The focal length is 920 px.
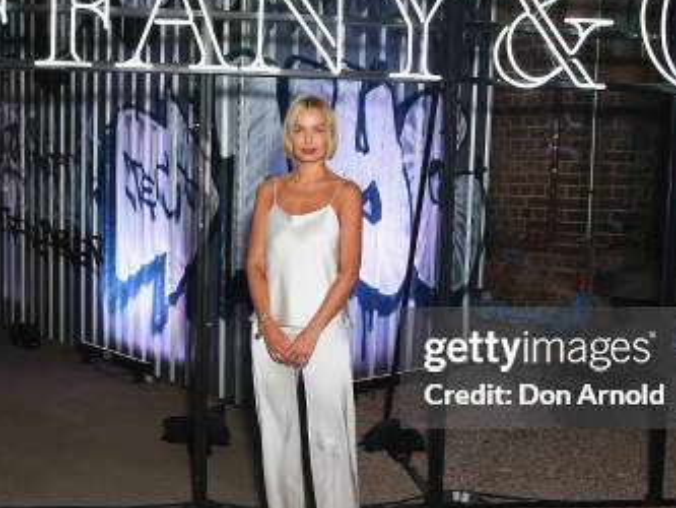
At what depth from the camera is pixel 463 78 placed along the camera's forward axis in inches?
181

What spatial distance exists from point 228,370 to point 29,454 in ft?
5.18

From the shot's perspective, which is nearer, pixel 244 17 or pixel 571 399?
pixel 244 17

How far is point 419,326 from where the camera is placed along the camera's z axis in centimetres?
782

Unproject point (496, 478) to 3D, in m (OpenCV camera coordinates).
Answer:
(0.90, 1.28, 5.33)

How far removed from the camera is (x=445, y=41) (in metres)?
4.55

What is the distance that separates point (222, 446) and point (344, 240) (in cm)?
256

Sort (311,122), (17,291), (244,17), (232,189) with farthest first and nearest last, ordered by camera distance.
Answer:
(17,291) → (232,189) → (244,17) → (311,122)

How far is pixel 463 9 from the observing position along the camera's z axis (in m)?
4.62

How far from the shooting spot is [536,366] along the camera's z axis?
743 centimetres

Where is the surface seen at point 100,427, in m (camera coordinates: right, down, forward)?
(-1.58, 1.15, 6.04)

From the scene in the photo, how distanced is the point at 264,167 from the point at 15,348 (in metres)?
3.47

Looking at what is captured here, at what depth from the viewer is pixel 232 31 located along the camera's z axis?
6431mm

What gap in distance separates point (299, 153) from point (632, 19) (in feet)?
15.3

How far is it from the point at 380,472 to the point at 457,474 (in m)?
0.45

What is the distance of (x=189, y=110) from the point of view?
6.66 metres

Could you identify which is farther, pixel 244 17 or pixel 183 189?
pixel 183 189

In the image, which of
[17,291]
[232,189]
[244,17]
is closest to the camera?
[244,17]

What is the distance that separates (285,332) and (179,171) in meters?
3.48

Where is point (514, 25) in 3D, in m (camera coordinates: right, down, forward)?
(0.85, -1.10, 4.45)

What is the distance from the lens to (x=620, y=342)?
7378 millimetres

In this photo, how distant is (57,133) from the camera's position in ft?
27.2

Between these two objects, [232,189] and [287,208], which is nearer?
[287,208]
